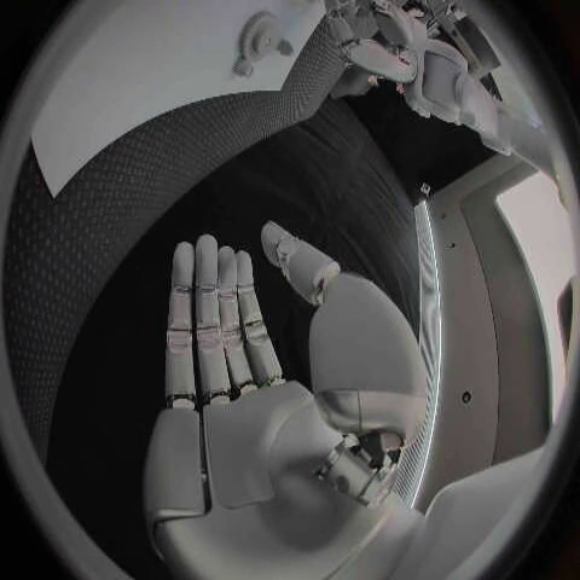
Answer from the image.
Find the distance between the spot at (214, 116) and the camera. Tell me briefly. It's roughly 174 millimeters from the lens.
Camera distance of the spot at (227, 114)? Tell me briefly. That's 193 millimeters.
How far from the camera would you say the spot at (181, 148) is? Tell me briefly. That's 164 millimeters.
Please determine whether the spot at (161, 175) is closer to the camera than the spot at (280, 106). yes
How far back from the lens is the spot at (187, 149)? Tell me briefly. About 177 millimeters from the camera.
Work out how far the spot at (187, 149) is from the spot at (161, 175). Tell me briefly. About 50 millimeters apart.
